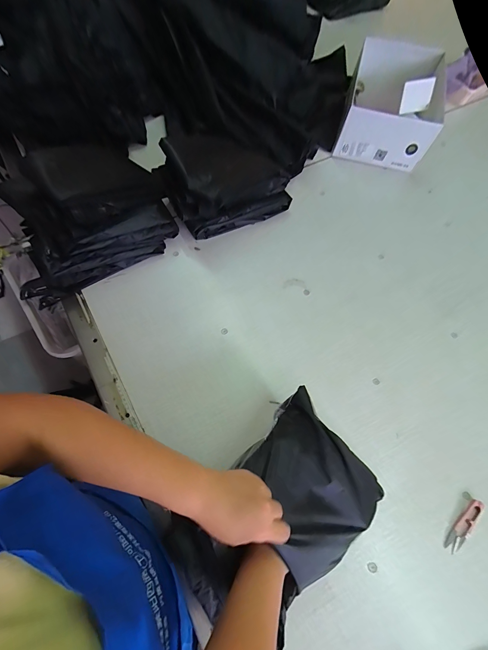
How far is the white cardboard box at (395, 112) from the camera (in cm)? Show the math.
Endpoints: (409, 42), (380, 167)
Real span: about 38.1 cm
Span in pixels = sqrt((409 - 380)^2 + (167 - 42)^2) = 128 px
Focal length: about 280 px
Depth = focal length * real span / span in pixels = 280 * 38.1 / 128 = 83.3 cm
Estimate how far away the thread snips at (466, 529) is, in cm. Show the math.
Endpoints: (480, 500), (448, 547)
Real span: about 9.7 cm
Span in pixels = sqrt((480 - 448)^2 + (547 - 500)^2) = 57 px
Depth = focal length * real span / span in pixels = 280 * 9.7 / 57 = 47.6 cm
